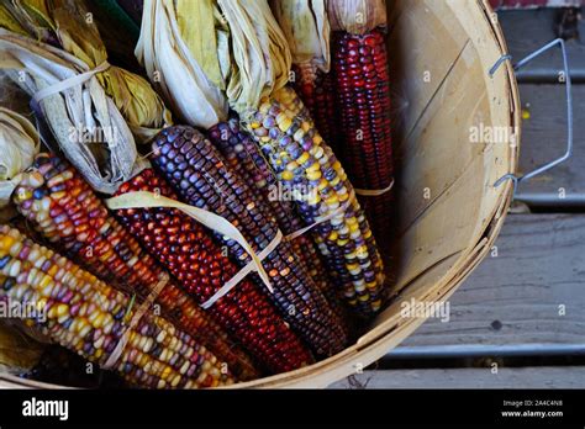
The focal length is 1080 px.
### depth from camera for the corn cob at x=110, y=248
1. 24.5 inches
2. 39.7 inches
1.

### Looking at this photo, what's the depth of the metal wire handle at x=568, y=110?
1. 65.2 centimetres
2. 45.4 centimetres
1.

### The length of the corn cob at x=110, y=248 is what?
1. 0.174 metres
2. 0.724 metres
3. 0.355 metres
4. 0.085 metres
1.

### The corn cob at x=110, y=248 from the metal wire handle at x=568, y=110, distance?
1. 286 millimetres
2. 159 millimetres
1.

